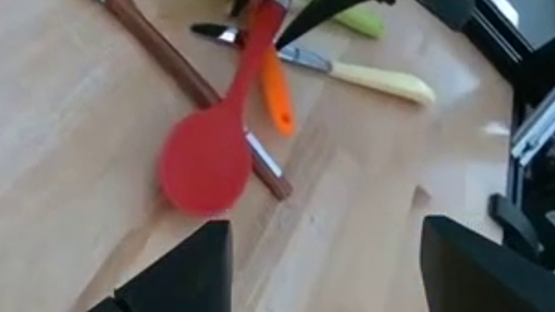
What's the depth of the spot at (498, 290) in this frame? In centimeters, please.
7.7 cm
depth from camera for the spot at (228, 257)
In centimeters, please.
10.2 cm
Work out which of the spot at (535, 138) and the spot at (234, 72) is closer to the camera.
The spot at (234, 72)
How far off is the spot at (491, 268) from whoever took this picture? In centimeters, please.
8.2 cm
